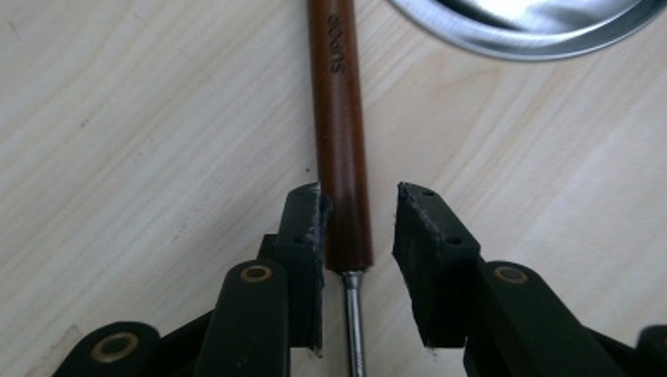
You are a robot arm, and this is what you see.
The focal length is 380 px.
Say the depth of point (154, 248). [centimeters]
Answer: 14.0
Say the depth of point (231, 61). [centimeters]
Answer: 14.7
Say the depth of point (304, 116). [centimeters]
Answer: 14.5
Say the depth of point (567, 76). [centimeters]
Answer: 14.6
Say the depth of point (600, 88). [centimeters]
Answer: 14.6
